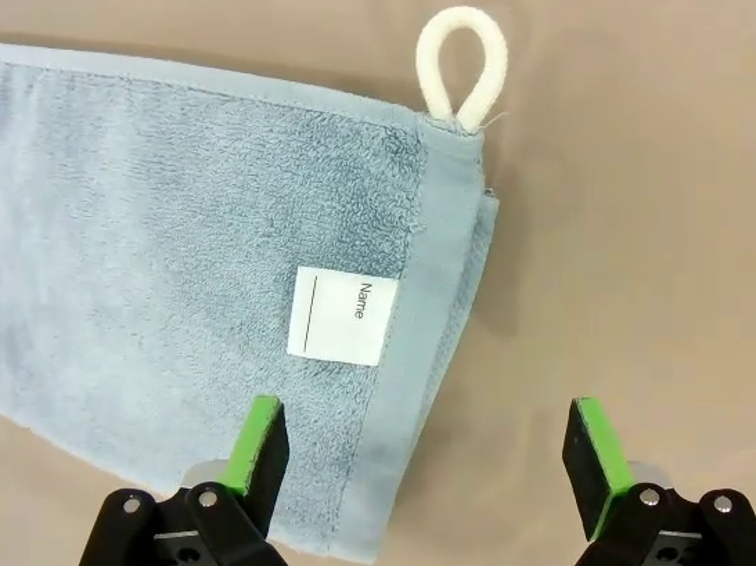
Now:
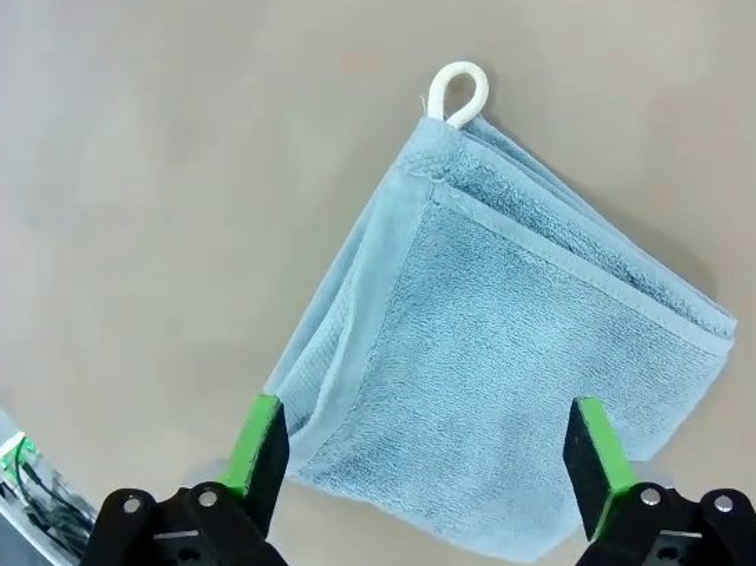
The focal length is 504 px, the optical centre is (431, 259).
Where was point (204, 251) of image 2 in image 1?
out of view
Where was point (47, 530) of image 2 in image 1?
out of view
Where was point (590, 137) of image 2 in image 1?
out of view
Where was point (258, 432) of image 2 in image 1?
on the gripper
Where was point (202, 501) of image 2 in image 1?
on the gripper
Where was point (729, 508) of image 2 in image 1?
on the gripper
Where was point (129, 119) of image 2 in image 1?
out of view
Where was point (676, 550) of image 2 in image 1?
on the gripper
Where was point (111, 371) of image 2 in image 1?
out of view
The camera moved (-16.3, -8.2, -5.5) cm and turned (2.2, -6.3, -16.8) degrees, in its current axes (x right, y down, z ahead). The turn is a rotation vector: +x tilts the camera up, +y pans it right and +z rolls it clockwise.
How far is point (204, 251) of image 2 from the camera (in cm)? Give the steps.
Match in image 1: out of view, so can't triangulate
Depth: about 24.5 cm
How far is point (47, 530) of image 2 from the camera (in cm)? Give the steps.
Match in image 1: out of view, so can't triangulate
Depth: about 52.6 cm
